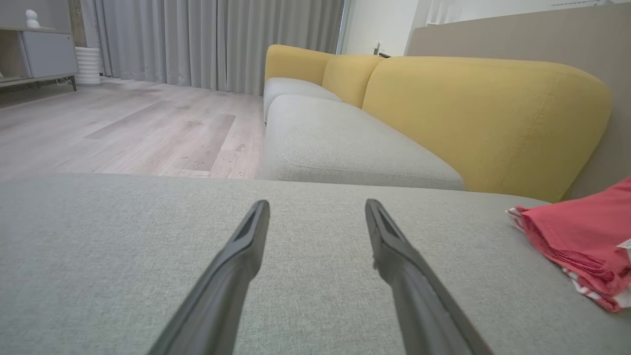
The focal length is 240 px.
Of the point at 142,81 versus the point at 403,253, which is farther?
the point at 142,81

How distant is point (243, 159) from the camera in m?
1.354

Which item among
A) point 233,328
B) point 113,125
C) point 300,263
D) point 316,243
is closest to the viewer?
point 233,328

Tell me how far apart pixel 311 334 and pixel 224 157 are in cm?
131.1

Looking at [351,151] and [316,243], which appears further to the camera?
[351,151]

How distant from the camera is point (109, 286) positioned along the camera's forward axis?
0.172 meters

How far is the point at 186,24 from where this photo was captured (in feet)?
9.478

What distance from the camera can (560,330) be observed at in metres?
0.197

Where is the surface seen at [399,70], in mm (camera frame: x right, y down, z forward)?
(427, -599, 1211)

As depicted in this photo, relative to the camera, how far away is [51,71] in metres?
1.784

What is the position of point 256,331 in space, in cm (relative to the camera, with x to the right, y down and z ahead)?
(-4.0, 9.8, 16.2)

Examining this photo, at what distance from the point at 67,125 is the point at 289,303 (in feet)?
6.407

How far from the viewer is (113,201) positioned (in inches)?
10.64

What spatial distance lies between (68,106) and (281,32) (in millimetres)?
2458

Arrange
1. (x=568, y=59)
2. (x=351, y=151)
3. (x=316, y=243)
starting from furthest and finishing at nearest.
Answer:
(x=568, y=59)
(x=351, y=151)
(x=316, y=243)

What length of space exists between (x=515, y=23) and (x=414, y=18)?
2.766 feet

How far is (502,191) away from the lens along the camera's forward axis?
674mm

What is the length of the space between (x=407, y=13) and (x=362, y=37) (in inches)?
34.20

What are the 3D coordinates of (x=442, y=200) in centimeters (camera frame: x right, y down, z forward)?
(21.8, 2.2, 41.0)

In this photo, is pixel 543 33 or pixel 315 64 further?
pixel 315 64

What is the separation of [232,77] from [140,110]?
5.492 feet

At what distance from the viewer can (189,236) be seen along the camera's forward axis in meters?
0.233

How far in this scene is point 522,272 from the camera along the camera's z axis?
257mm
